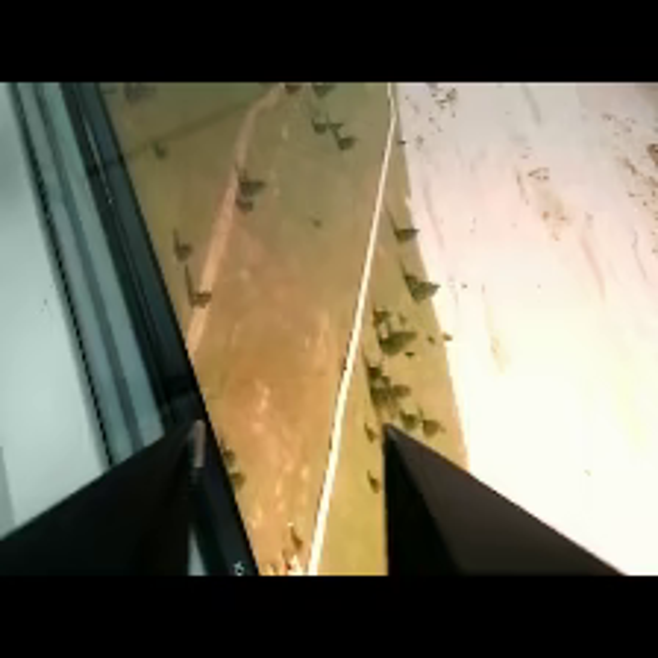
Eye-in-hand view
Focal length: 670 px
Okay, the surface at x=577, y=324 versus the surface at x=42, y=409: which one's closer to the camera? Answer: The surface at x=577, y=324
Could you estimate how far the surface at x=89, y=233 is from the camera? A rough figure will do. Answer: 52 centimeters
Depth reading at the surface at x=641, y=233? A rough figure will do. Answer: 41 centimeters
What's the depth of the surface at x=559, y=183 in this frame? A rough figure will do. Answer: 44 centimeters
Which sits in front relative to the camera, the surface at x=54, y=412 or the surface at x=597, y=345? Answer: The surface at x=597, y=345
Give an estimate of the distance between the surface at x=577, y=324 and the surface at x=641, y=233. A rough figure will do. Answer: 7 centimeters
